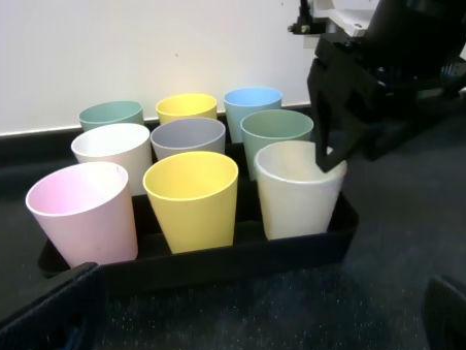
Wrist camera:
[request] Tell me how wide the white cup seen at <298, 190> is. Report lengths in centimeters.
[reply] approx. 6.5 cm
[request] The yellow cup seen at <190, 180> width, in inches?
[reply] approx. 2.5 in
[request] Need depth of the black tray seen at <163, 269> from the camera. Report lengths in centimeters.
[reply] approx. 26.3 cm
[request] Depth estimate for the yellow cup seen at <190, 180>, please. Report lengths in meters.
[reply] approx. 0.290 m
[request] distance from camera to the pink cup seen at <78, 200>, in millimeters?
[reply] approx. 283 mm
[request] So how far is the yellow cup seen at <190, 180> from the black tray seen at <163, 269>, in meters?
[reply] approx. 0.078 m
